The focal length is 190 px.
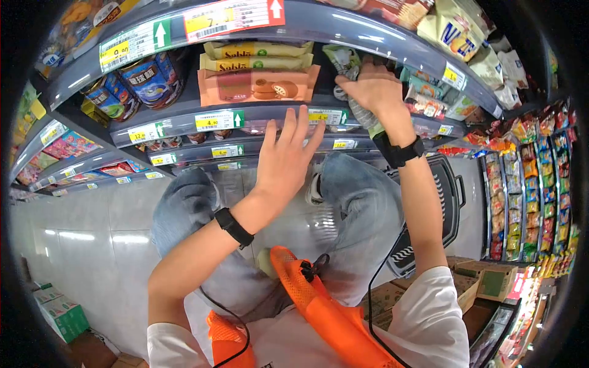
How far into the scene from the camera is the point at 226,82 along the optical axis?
257mm

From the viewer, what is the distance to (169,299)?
19.9cm

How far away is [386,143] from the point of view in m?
0.288

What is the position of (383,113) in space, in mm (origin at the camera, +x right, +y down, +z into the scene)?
(127, -102, 244)

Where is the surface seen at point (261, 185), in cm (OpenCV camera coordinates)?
(-5.1, 0.3, 26.7)

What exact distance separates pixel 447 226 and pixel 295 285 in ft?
2.388

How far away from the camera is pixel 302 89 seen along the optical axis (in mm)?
308

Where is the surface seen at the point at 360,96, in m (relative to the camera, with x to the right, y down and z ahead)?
(0.102, -0.141, 0.271)

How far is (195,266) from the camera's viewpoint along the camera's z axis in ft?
0.724

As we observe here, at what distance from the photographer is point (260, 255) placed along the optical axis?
730 mm

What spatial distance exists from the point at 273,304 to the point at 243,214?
0.296 meters

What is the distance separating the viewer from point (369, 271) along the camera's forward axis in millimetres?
375

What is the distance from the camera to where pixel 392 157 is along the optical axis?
27.6 cm

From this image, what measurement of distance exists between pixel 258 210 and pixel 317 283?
28.7 centimetres

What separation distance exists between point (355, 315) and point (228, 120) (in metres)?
0.410

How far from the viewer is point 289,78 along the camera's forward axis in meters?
0.279
